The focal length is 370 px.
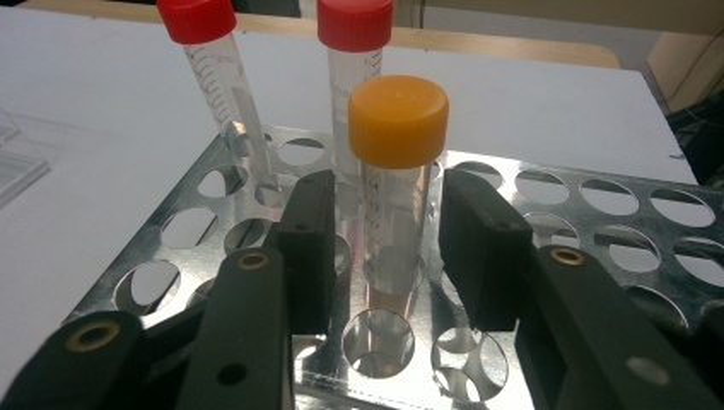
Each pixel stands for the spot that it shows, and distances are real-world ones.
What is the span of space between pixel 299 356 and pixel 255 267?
0.030m

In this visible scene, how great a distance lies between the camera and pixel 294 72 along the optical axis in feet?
1.138

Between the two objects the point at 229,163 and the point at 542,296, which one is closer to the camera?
the point at 542,296

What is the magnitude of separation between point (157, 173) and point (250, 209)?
162mm

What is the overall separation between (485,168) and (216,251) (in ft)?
0.329

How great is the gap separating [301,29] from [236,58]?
38.1 centimetres

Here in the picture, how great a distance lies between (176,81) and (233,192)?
0.858ft

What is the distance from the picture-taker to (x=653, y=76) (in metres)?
1.697

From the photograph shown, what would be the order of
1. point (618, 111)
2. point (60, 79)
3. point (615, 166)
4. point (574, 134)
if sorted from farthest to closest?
point (60, 79), point (618, 111), point (574, 134), point (615, 166)

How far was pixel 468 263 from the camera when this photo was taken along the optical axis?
0.081 metres

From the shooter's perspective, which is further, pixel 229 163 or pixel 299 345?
pixel 229 163

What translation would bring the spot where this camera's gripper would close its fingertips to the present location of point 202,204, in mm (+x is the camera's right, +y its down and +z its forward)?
(-66, -7, 20)

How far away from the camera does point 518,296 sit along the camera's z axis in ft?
0.247

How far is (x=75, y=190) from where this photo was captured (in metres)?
0.244

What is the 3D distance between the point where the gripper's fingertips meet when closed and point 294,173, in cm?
4.7

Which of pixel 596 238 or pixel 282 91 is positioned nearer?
pixel 596 238

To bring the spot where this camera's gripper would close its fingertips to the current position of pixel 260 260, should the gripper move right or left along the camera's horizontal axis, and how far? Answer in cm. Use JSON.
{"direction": "left", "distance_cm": 2.8}

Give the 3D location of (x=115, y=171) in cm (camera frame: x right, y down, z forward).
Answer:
(-17.1, -2.3, 25.6)

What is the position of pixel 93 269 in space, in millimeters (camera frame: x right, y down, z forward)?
(-147, 35, 202)

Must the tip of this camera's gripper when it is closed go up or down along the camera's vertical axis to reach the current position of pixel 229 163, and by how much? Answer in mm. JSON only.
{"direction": "up", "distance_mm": 23}

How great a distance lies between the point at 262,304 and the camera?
5.9cm

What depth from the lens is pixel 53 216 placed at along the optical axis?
9.01 inches

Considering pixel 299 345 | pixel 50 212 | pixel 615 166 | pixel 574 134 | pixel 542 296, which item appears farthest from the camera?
pixel 574 134

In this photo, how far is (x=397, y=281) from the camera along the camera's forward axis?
9.4 cm

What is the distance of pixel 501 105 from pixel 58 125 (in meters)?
0.358

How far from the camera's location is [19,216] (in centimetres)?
22.9

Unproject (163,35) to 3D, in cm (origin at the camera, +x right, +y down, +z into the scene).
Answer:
(-22.1, -18.9, 41.0)
